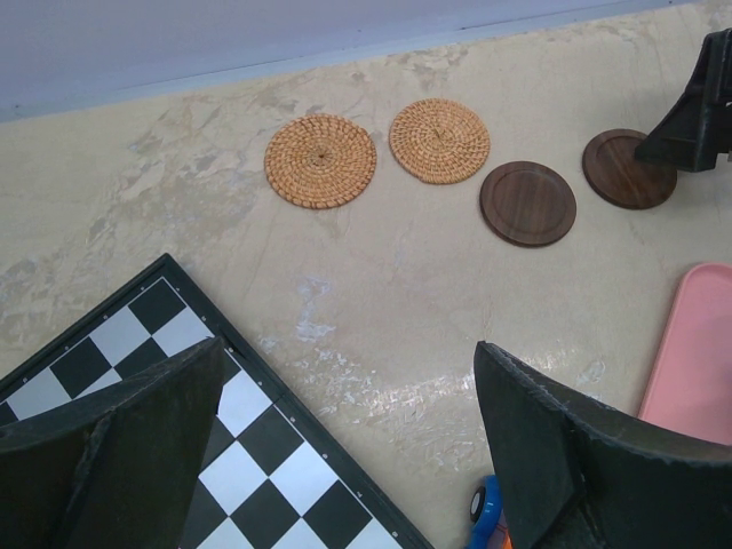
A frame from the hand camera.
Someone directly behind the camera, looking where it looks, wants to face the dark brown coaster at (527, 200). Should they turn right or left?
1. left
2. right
2

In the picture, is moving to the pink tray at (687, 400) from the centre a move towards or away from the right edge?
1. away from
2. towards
2

